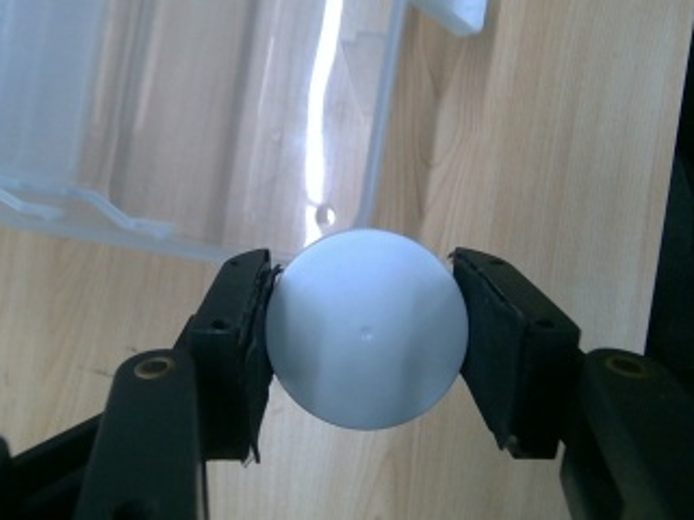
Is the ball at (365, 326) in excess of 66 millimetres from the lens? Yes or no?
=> Yes.
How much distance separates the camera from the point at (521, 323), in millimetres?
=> 75 millimetres.
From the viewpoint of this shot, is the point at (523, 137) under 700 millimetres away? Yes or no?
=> Yes.
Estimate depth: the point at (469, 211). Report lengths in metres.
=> 0.277 metres.
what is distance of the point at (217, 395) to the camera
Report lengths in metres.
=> 0.074 metres.
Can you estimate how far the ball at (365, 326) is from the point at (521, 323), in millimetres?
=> 27 millimetres.
